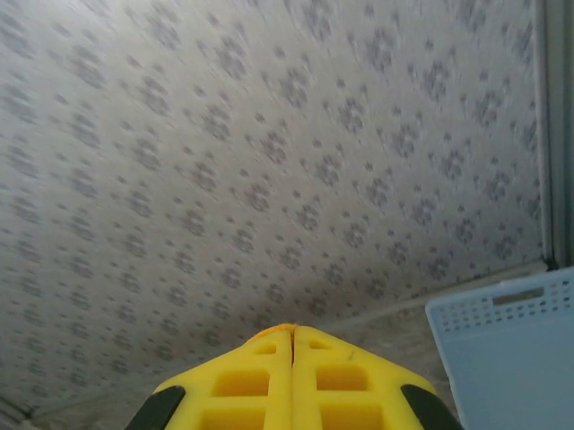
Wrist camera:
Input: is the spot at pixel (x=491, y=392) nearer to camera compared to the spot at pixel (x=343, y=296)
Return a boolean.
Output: true
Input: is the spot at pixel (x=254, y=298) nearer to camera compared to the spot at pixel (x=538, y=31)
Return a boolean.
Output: false
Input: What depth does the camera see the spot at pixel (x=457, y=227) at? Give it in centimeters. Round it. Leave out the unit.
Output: 58
